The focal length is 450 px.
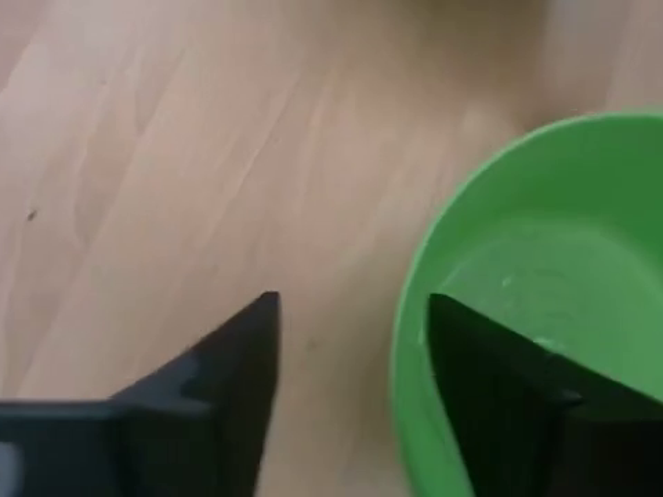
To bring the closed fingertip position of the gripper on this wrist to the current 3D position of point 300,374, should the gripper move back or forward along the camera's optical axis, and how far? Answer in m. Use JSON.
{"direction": "forward", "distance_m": 0.023}

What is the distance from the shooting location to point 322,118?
0.15 meters

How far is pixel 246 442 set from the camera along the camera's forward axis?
71mm

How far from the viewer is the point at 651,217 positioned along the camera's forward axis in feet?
0.42

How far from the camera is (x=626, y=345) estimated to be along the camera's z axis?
0.438ft

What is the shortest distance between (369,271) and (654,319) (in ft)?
0.28

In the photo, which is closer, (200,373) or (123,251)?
(200,373)

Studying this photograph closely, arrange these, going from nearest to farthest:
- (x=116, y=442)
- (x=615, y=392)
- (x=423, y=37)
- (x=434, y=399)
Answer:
1. (x=116, y=442)
2. (x=615, y=392)
3. (x=434, y=399)
4. (x=423, y=37)

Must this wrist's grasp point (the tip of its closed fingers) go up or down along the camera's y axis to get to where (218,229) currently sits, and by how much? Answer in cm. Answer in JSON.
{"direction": "up", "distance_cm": 2.5}

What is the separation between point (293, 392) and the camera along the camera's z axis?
0.13 m

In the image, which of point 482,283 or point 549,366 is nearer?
point 549,366

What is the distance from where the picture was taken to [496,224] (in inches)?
5.10

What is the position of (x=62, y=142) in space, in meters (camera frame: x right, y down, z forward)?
(-0.087, -0.034, 0.140)

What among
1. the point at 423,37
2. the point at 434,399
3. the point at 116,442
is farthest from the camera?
the point at 423,37

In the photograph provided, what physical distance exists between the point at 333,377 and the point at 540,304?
0.210 ft

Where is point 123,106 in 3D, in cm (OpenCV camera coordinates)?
(-6.9, -4.7, 14.5)

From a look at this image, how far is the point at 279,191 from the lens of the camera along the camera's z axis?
5.69 inches

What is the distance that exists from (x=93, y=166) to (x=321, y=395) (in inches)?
3.98

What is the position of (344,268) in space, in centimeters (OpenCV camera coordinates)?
(0.4, 0.6, 14.2)

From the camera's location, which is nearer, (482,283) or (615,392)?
(615,392)

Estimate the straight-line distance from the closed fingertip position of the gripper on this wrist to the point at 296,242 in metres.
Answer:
0.04

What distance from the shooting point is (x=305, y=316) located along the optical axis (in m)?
0.14

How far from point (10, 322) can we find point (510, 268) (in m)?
0.15

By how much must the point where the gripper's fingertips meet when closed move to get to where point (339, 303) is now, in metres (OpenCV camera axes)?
(-0.003, -0.002, 0.030)

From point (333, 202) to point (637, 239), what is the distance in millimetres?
90

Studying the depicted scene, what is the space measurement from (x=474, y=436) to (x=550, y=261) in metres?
0.07

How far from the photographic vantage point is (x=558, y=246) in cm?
13.5
